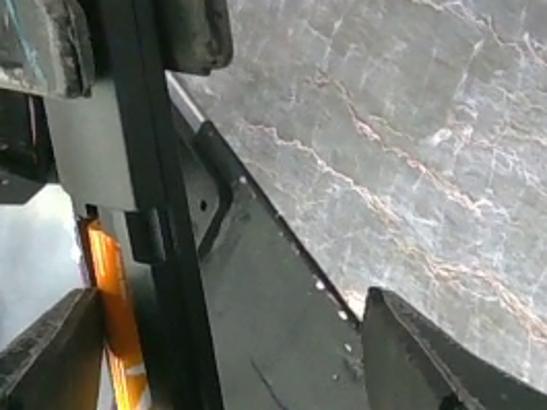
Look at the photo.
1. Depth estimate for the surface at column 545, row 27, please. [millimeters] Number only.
278
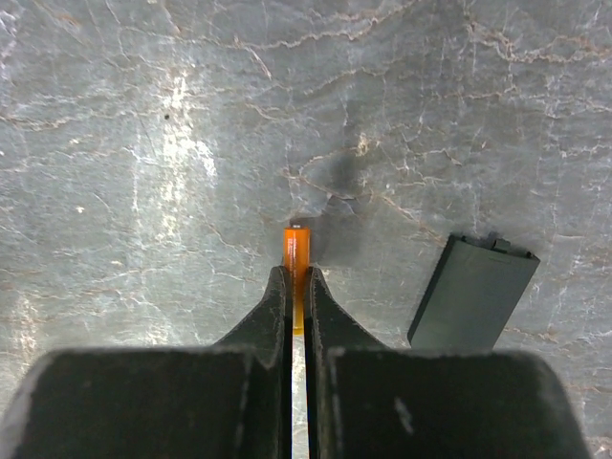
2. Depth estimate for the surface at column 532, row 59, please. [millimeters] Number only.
128
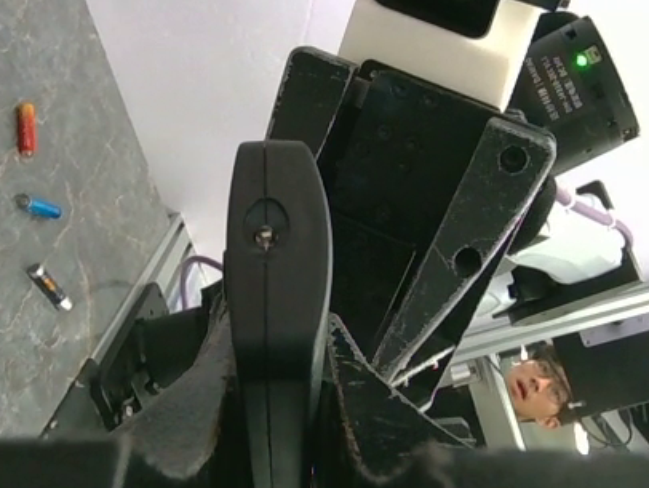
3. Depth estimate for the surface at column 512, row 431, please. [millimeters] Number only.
1079
